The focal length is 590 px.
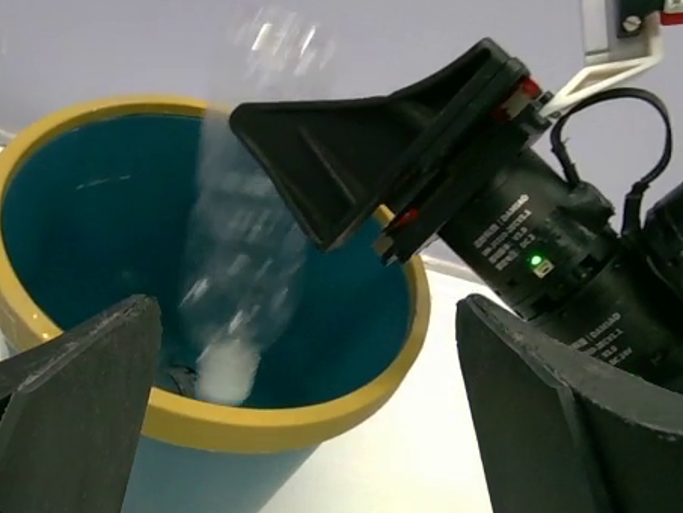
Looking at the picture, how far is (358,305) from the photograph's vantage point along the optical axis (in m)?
0.41

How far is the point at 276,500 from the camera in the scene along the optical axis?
51.5cm

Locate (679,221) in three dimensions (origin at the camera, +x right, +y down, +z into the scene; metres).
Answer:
(0.122, -0.013, 0.213)

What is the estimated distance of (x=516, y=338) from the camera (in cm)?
10.9

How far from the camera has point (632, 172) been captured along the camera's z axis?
806mm

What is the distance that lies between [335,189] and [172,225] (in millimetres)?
245

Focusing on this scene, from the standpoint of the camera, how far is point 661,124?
756 mm

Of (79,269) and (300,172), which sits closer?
(300,172)

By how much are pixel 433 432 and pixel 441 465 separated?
1.48 inches

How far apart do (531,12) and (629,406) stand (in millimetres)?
668

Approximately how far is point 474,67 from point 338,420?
0.549ft

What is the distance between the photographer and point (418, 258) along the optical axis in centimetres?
37.8

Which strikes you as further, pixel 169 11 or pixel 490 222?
pixel 169 11

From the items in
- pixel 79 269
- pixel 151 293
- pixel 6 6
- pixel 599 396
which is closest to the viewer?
pixel 599 396

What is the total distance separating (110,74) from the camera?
686 millimetres

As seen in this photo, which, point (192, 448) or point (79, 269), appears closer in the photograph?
point (192, 448)

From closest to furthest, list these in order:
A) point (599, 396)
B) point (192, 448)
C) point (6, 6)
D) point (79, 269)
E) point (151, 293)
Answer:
1. point (599, 396)
2. point (192, 448)
3. point (79, 269)
4. point (151, 293)
5. point (6, 6)

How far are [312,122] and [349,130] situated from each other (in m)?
0.02

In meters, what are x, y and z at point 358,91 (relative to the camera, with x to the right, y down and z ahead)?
(0.020, -0.200, 0.711)

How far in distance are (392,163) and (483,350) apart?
112mm

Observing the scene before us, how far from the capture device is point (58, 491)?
97 millimetres

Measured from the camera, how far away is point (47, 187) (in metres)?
0.34

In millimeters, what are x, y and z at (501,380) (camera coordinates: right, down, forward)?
(31, 24, 115)
